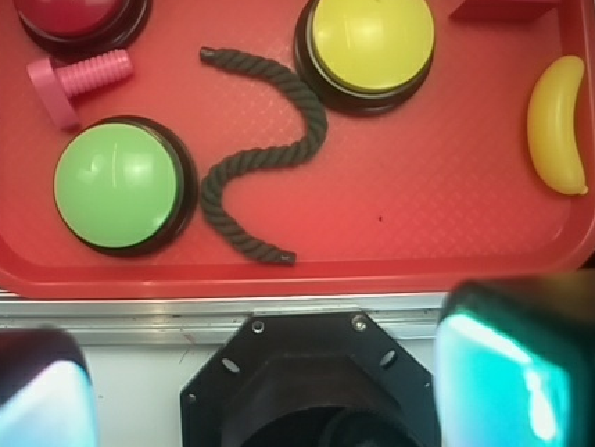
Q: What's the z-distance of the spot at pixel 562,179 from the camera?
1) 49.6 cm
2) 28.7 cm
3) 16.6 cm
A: 2) 28.7 cm
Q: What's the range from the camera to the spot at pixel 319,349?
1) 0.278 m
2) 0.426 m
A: 1) 0.278 m
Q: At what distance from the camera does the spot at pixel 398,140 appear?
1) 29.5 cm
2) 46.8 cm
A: 1) 29.5 cm
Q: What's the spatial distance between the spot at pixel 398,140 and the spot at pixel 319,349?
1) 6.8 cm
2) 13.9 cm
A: 2) 13.9 cm
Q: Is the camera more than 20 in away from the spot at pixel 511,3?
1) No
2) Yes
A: 1) No
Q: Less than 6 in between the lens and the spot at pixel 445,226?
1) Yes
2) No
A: 2) No
